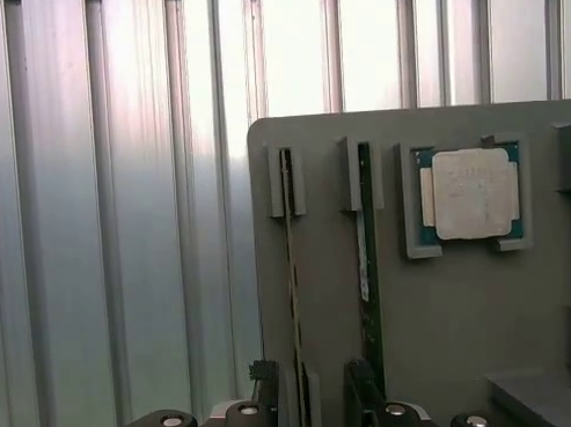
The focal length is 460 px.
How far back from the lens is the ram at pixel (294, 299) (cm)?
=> 20.7cm.
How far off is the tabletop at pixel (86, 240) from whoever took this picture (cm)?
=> 23.2cm.
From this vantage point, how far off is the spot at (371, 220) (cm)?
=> 21.0cm.
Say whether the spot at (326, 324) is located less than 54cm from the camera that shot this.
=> Yep.
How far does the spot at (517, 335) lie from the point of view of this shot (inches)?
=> 9.4in.
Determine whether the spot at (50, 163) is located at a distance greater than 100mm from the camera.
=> Yep.
